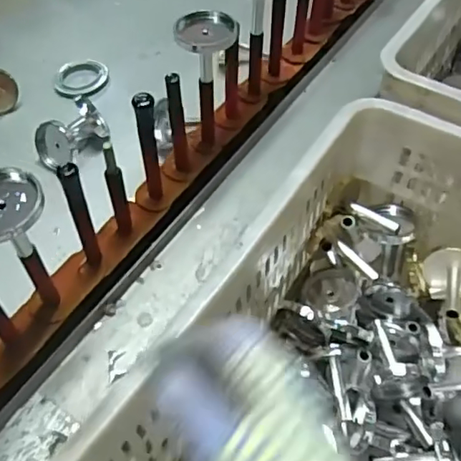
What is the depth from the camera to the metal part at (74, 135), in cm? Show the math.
Opposite edges: (38, 157), (103, 118)
True size parallel to the image plane ≈ 10.1 cm
Size in the image = √((103 − 38)² + (157 − 118)²) = 76 px
Focal length ≈ 560 px
Distance = focal length × true size / size in the image = 560 × 10.1 / 76 = 74.4 cm
